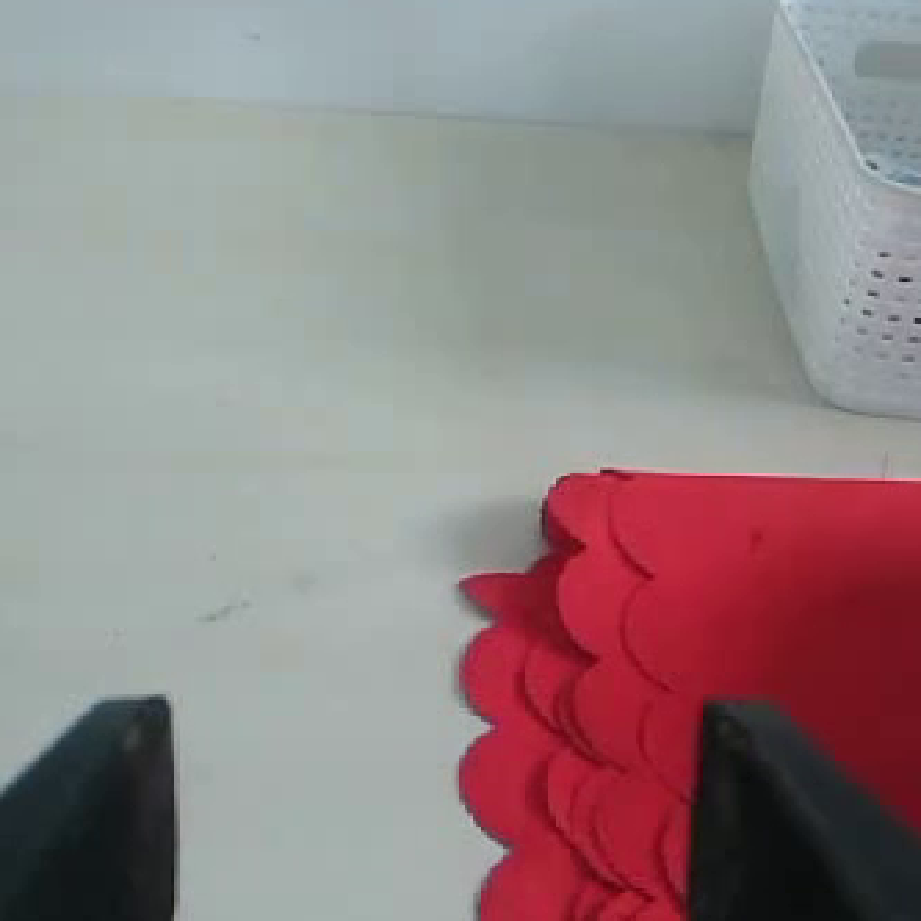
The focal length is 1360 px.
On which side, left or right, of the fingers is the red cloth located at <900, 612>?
Right!
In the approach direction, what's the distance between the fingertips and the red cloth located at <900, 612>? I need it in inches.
9.7 inches along the approach axis.
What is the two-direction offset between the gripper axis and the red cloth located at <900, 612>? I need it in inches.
Move the gripper 5.2 inches to the right and 4.4 inches down.
